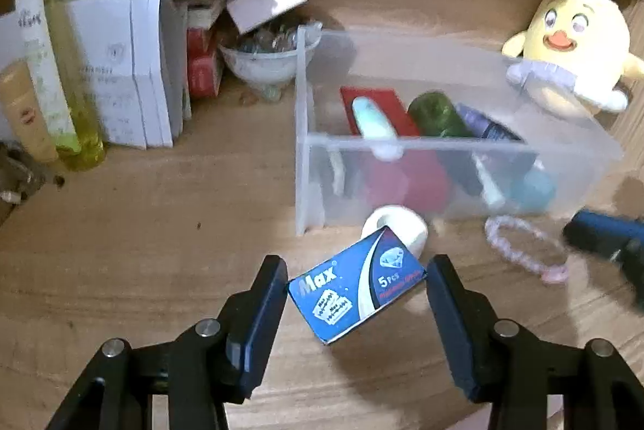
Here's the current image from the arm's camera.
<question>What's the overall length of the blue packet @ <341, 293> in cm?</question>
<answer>4 cm</answer>
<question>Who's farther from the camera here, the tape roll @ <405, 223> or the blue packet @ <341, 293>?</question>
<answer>the tape roll</answer>
